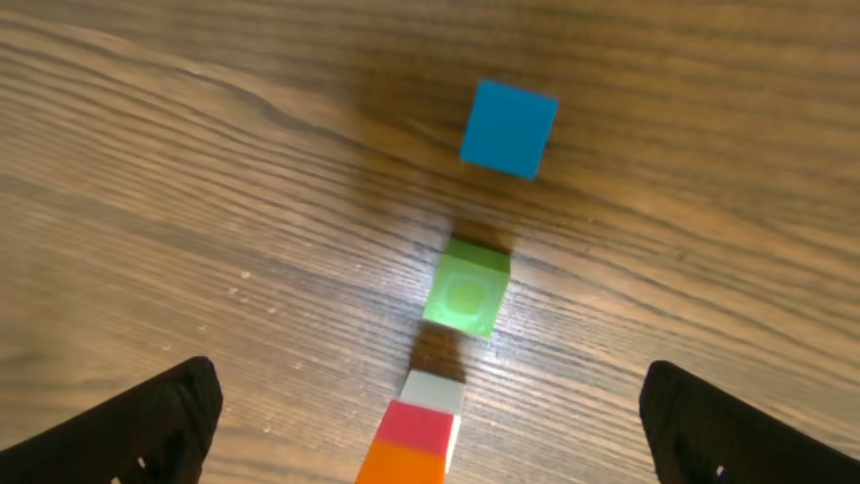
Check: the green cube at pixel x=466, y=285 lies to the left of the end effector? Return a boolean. False
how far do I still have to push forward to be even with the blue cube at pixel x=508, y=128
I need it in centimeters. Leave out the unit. 7.8
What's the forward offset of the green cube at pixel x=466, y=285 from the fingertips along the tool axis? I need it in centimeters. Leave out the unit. 5.7
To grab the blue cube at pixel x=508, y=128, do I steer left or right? right
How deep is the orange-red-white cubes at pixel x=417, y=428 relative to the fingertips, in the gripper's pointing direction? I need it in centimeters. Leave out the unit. 3.4
